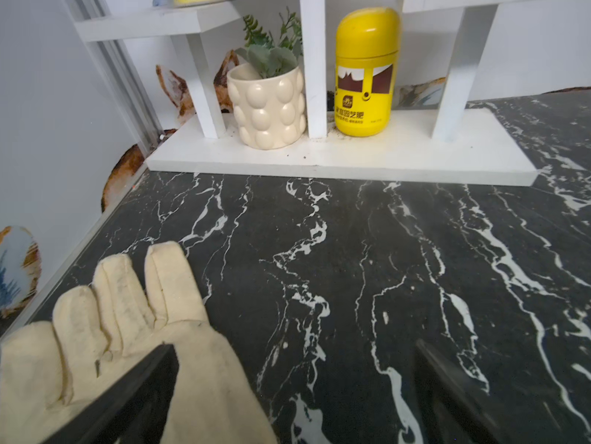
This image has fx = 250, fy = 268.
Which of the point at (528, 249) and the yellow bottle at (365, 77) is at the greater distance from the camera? The yellow bottle at (365, 77).
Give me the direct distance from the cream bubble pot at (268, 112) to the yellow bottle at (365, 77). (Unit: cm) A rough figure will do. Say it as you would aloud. Twelve centimetres.
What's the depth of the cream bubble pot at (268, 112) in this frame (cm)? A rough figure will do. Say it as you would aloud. Twenty-nine centimetres.
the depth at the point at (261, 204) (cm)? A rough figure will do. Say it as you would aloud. Twenty-seven centimetres.
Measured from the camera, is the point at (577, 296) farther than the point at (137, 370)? Yes.
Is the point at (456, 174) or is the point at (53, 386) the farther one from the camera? The point at (456, 174).
